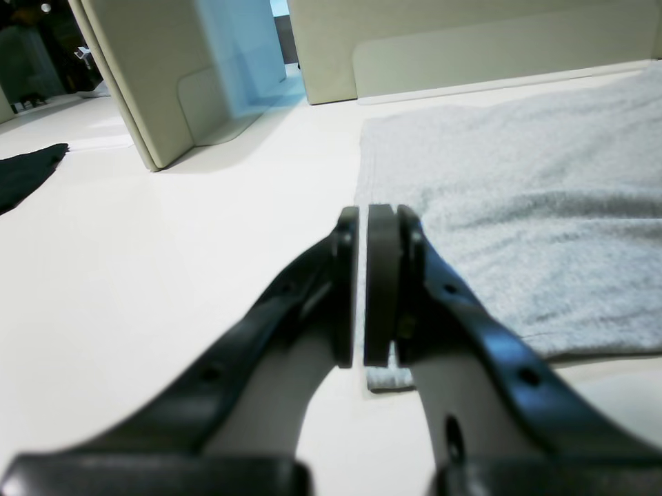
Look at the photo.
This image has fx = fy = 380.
camera depth of pixel (184, 295) - 29.9 cm
T-shirt position in the image - (585, 205)
